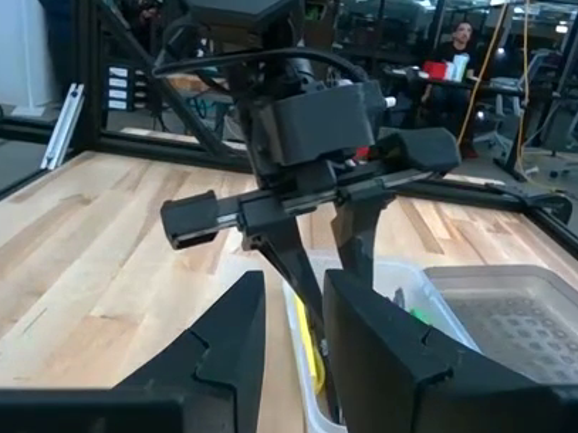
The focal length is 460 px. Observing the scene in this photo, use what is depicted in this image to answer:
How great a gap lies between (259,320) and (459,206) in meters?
0.721

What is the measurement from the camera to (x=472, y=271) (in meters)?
0.469

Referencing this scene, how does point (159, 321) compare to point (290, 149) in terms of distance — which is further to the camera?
point (159, 321)

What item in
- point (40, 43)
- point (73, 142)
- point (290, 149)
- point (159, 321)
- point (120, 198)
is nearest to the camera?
point (290, 149)

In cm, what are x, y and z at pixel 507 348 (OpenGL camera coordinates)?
(17.8, -10.8, -38.7)

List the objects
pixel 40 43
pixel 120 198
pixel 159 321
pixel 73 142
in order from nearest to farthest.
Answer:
pixel 159 321
pixel 120 198
pixel 73 142
pixel 40 43

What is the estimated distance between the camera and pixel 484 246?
61.7 cm

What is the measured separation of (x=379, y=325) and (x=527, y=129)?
4.510 meters

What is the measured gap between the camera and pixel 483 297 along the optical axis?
1.511 feet

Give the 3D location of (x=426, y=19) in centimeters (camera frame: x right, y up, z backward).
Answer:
(107.5, 155.1, -369.0)

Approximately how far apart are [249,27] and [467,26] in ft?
13.218

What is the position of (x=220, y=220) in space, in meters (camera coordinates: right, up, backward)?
(-0.039, -0.002, -0.263)

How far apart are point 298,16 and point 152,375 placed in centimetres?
21.7

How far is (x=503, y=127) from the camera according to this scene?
398.5 centimetres

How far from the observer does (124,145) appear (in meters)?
0.752

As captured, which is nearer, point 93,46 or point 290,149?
point 290,149

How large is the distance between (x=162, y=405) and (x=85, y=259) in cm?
44.3

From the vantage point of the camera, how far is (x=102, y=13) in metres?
0.672

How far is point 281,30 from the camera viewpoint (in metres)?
0.241

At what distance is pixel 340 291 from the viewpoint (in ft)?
0.311

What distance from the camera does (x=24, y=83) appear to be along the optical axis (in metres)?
3.518

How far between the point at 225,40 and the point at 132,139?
1.933 feet

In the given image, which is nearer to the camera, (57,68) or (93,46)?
(93,46)
